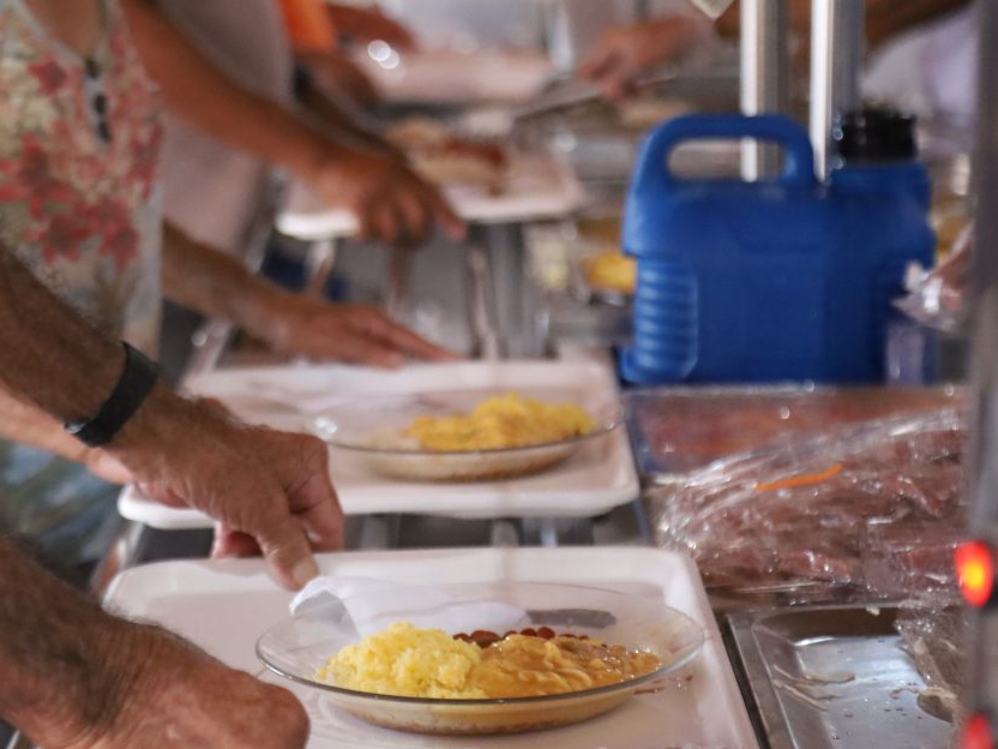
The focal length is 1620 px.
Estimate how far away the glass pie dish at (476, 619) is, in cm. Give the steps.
Endpoints: (256, 650), (696, 656)
Real span ≈ 28.6 cm
Span in pixels = √((696 − 256)² + (656 − 650)²) = 440 px
Depth = focal length × real span ÷ span in pixels = 1620 × 28.6 ÷ 440 = 105.3 cm
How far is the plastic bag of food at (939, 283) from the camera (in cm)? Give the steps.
Endpoints: (966, 227), (955, 332)
Real span ≈ 10.8 cm
Span in pixels = √((966 − 955)² + (332 − 227)²) = 106 px
Depth = focal length × real span ÷ span in pixels = 1620 × 10.8 ÷ 106 = 165.1 cm
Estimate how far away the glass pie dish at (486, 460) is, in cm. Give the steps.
Endpoints: (310, 427), (617, 427)
Real span ≈ 27.7 cm
Span in pixels = 617 − 310 = 307 px
Depth = focal length × real span ÷ span in pixels = 1620 × 27.7 ÷ 307 = 146.2 cm
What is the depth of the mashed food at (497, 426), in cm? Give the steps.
Endpoints: (401, 434), (588, 413)
Real span ≈ 17.1 cm
Span in pixels = √((588 − 401)² + (434 − 413)²) = 188 px
Depth = focal length × real span ÷ span in pixels = 1620 × 17.1 ÷ 188 = 147.4 cm
